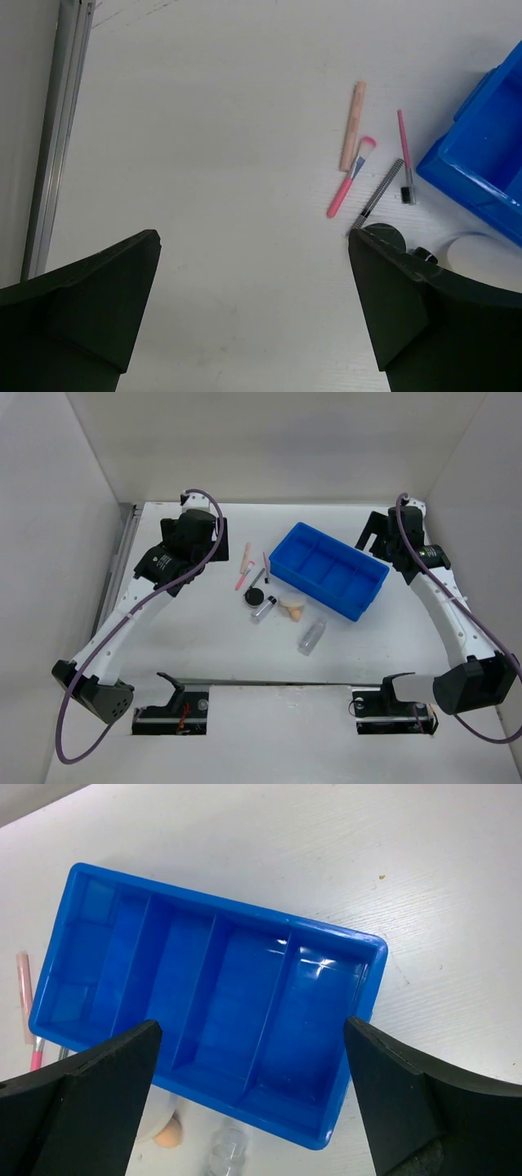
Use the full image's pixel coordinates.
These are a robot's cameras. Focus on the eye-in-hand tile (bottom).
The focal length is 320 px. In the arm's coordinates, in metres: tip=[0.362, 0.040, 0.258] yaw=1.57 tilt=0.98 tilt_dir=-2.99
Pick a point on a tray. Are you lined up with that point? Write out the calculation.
Tray: pixel (371, 996)
Where the gripper would land if lowered straight down: (303, 1016)
Offset right in the picture ≈ 0.069 m
Offset up in the picture ≈ 0.018 m
Picture right, in the arm's axes = (cos(yaw), sin(yaw)) = (cos(1.57), sin(1.57)) = (0.001, 1.000)
Picture up, in the arm's axes = (-sin(yaw), cos(yaw)) = (-1.000, 0.001)
Move = offset right * picture right + offset up * picture up = 0.069 * (0.001, 1.000) + 0.018 * (-1.000, 0.001) = (-0.018, 0.069) m
Goal = tip + move = (0.362, 0.040) + (-0.018, 0.069) = (0.344, 0.109) m
Distance to move = sqrt((-0.018)^2 + 0.069^2) = 0.071 m
Lined up (within 0.02 m)? 0.071 >= 0.02, so no
